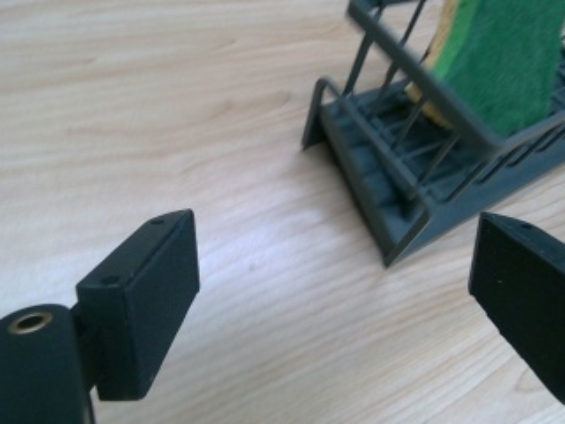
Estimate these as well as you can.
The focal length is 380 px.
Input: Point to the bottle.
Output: bottle not visible
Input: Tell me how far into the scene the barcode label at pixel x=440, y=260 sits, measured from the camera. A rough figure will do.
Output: not in the image
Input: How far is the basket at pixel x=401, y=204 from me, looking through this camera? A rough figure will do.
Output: roughly 21 centimeters
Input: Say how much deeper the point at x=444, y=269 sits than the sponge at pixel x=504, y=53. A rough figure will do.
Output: roughly 5 centimeters
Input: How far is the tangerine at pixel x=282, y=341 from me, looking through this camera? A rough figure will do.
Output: tangerine not visible
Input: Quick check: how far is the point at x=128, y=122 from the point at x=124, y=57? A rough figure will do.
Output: roughly 6 centimeters
